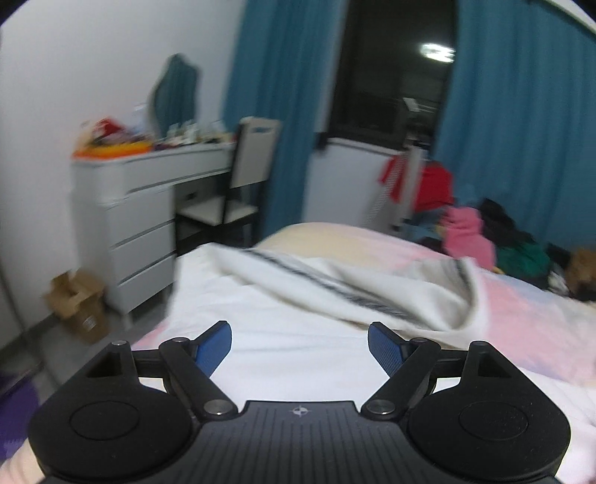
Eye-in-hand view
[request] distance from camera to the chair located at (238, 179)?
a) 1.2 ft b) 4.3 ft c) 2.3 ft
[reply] b
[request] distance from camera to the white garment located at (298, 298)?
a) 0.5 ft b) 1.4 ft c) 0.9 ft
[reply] b
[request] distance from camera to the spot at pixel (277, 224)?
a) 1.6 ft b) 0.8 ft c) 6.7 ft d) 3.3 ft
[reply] c
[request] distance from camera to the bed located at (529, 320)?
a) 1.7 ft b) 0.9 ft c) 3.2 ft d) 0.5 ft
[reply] a
